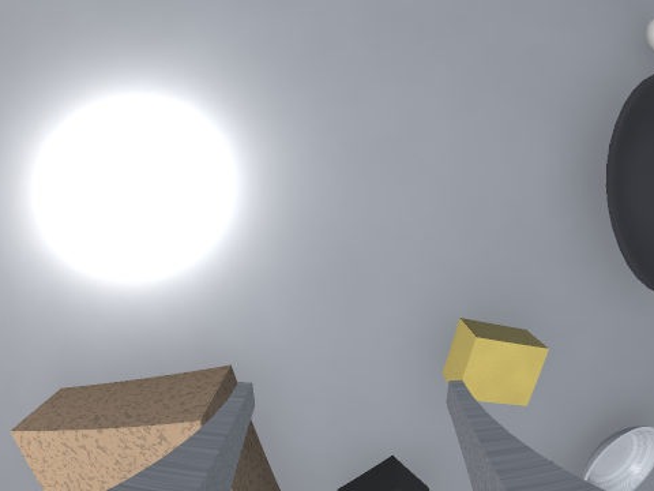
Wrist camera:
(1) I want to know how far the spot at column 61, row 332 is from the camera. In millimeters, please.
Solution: Somewhere near 239 mm.
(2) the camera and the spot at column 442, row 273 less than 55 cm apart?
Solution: Yes
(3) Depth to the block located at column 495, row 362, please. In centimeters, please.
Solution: I'd say 20.0 cm.
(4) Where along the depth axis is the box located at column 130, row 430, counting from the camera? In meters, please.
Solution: 0.177 m or so.
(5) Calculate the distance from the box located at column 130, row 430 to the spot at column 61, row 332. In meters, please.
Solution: ~0.109 m
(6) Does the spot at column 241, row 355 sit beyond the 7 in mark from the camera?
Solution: Yes
